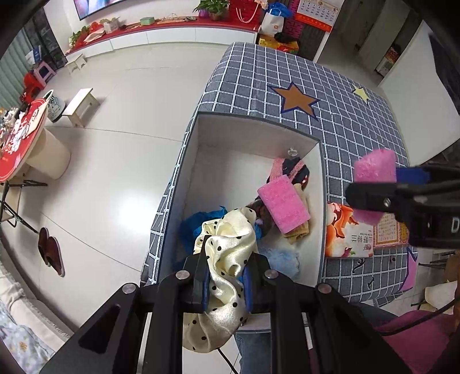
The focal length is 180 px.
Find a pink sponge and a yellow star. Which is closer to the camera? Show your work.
Pink sponge: pixel (278, 195), depth ≈ 22.0 cm
Yellow star: pixel (358, 91), depth ≈ 45.5 cm
Comparison: 22.0 < 45.5
Answer: pink sponge
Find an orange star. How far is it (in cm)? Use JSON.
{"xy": [294, 99], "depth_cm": 39.3}
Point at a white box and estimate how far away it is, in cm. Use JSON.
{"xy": [230, 152], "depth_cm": 32.4}
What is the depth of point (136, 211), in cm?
82.5
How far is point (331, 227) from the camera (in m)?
0.236
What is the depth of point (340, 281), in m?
0.267
